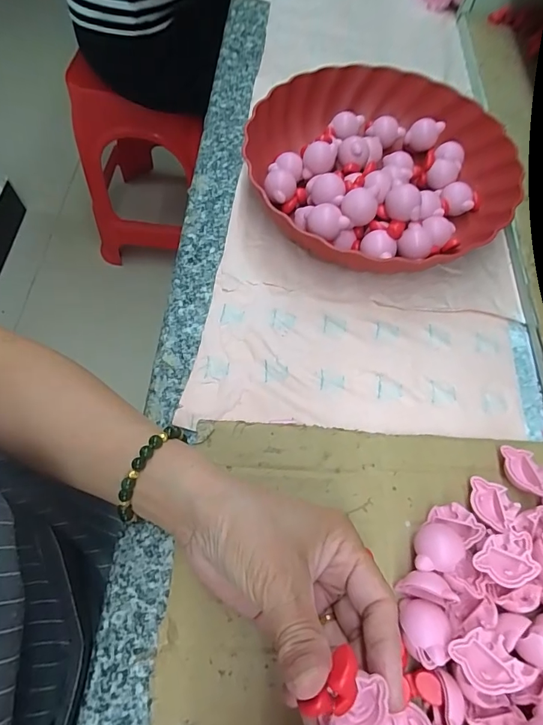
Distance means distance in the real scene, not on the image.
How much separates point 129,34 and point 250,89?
1.377ft

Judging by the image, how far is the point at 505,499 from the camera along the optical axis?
0.27 m

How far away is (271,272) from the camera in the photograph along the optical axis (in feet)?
1.20

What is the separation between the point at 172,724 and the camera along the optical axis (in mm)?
226

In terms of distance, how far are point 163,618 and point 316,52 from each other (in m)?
0.62

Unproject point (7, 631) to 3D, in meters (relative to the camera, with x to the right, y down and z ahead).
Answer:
(-0.122, 0.124, 0.191)

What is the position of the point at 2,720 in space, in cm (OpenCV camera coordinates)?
(-11.9, 15.8, 18.2)

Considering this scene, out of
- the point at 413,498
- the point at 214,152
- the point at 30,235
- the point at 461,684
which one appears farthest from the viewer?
the point at 30,235

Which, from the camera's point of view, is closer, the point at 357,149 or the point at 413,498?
the point at 413,498

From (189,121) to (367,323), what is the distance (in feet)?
2.75

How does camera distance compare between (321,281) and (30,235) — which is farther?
(30,235)

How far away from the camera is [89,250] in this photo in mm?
1311

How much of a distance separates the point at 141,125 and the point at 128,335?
2.417 ft

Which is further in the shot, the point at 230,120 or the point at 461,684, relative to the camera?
the point at 230,120

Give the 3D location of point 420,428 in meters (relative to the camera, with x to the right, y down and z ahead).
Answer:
(0.111, 0.050, 0.308)

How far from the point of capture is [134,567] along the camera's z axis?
26.0cm

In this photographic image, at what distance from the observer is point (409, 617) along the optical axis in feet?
0.77

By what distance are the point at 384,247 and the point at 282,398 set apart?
0.15 meters

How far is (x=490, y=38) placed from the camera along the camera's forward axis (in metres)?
0.54

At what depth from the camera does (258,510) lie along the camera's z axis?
0.21 metres

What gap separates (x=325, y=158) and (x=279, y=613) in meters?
0.36

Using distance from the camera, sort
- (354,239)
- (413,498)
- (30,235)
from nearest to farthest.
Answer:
(413,498) → (354,239) → (30,235)

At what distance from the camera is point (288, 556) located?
0.20 m
